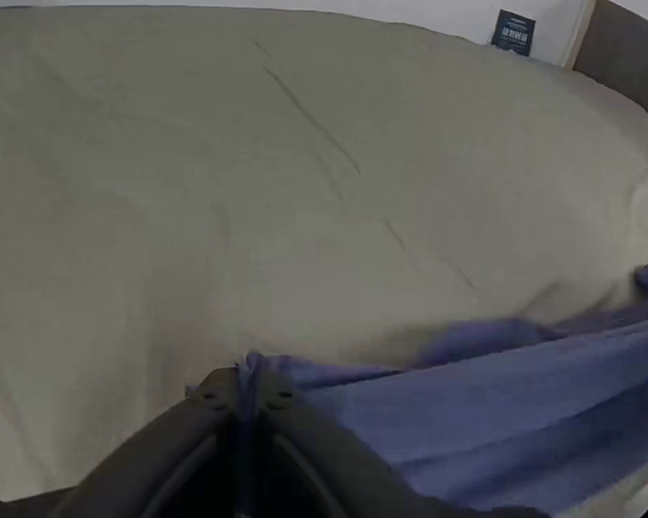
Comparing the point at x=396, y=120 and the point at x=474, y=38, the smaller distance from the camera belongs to the point at x=396, y=120.
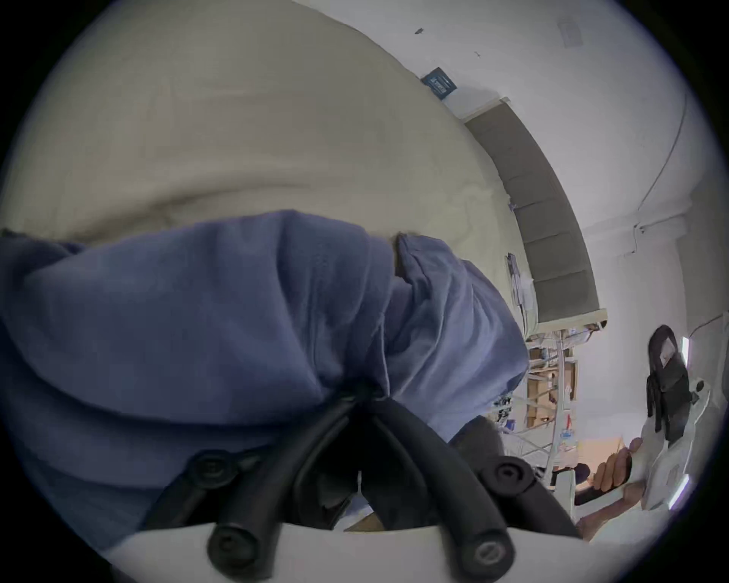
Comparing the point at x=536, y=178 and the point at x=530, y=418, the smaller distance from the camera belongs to the point at x=536, y=178.
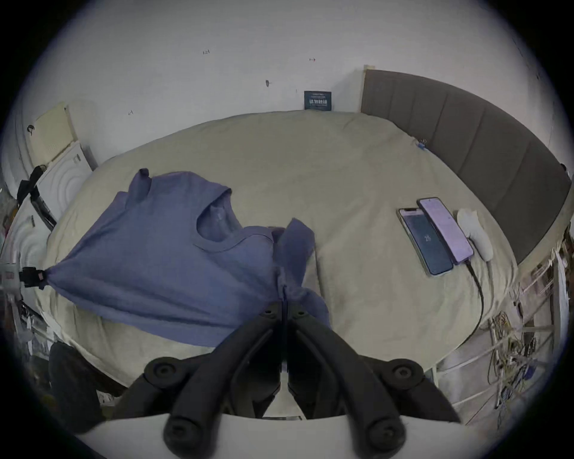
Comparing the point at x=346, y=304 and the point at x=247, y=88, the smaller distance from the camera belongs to the point at x=346, y=304.
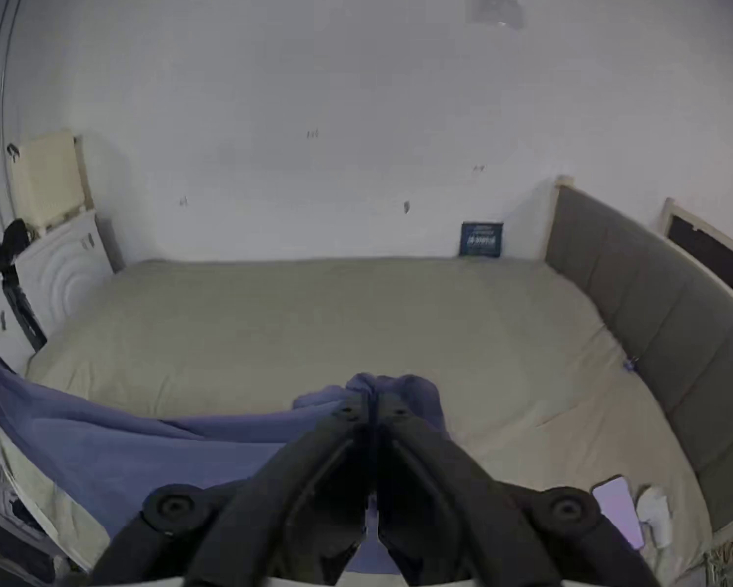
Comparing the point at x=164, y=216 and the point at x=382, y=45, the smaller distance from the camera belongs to the point at x=382, y=45.
